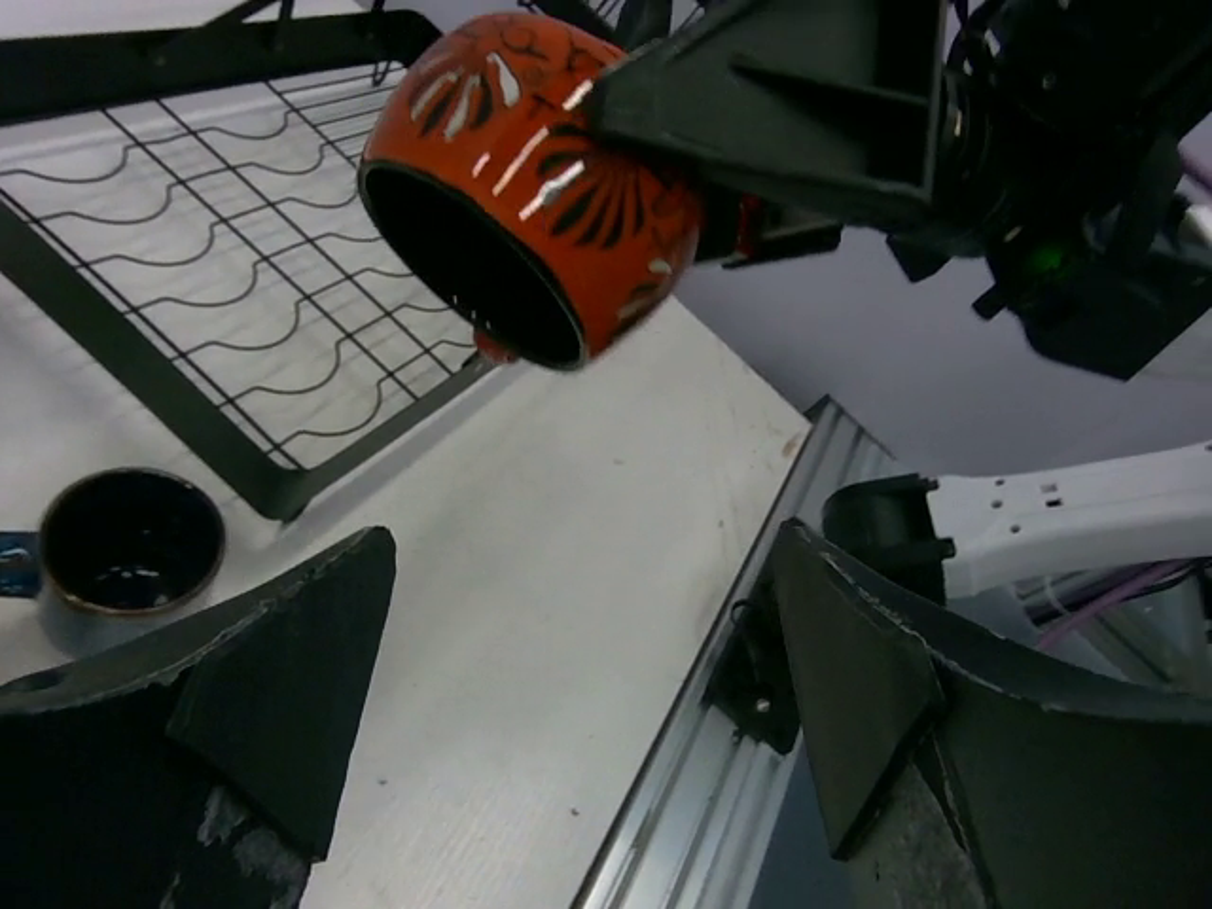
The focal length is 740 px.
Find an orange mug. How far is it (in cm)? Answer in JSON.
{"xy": [553, 237], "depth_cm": 15.2}
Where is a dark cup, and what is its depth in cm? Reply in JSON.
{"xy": [124, 550], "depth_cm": 32.4}
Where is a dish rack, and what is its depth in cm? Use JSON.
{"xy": [192, 235], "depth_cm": 44.2}
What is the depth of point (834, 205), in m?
0.175
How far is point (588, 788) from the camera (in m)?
0.411
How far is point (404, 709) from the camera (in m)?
0.381
